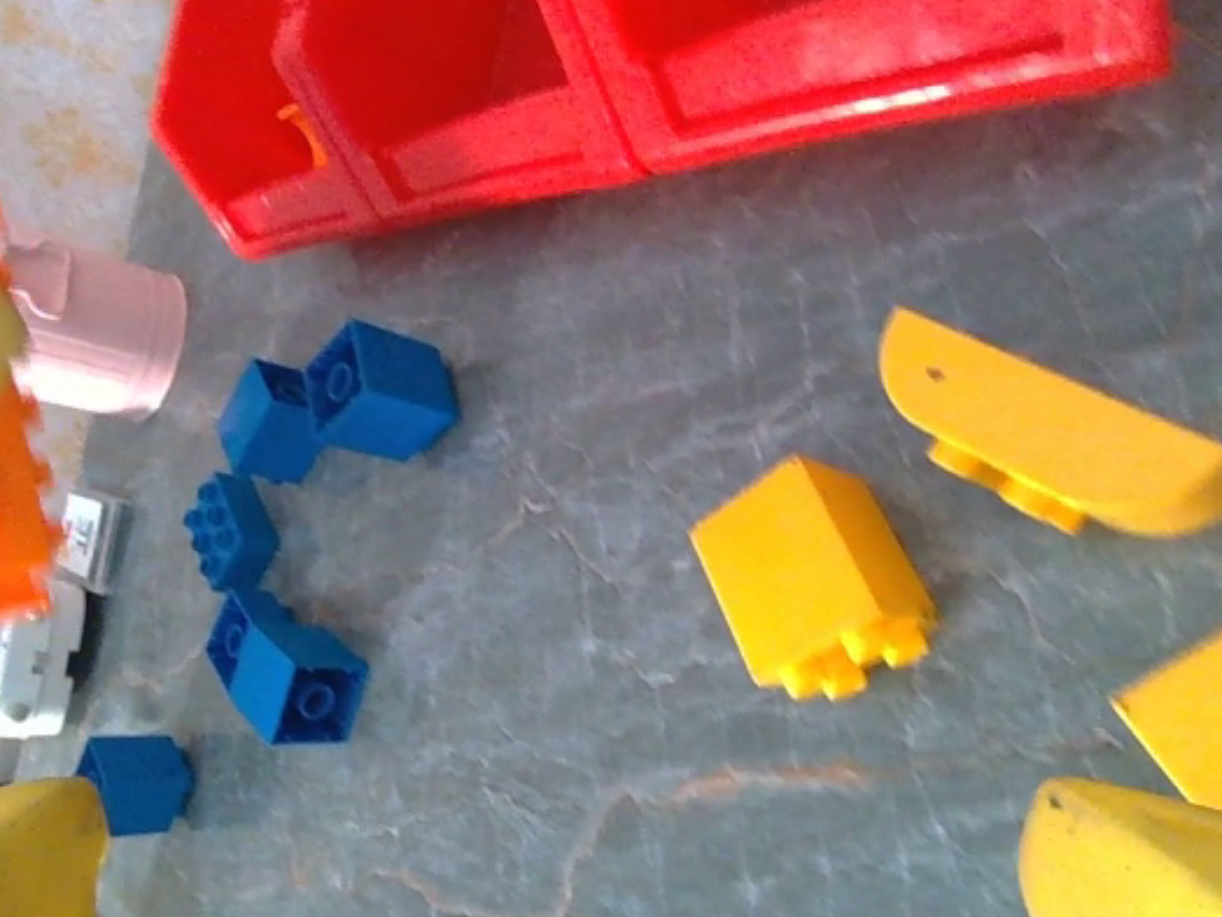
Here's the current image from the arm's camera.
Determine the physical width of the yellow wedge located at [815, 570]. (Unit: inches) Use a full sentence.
Edge to edge, the yellow wedge located at [815, 570] spans 1.7 in.

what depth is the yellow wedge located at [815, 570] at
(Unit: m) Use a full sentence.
The z-distance from the camera to the yellow wedge located at [815, 570] is 0.185 m.

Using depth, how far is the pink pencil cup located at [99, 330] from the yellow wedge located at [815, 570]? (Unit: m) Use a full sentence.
The actual distance between the pink pencil cup located at [99, 330] and the yellow wedge located at [815, 570] is close to 0.434 m.

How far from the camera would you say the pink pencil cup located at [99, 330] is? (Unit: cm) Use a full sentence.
The pink pencil cup located at [99, 330] lies at roughly 48.4 cm from the camera.

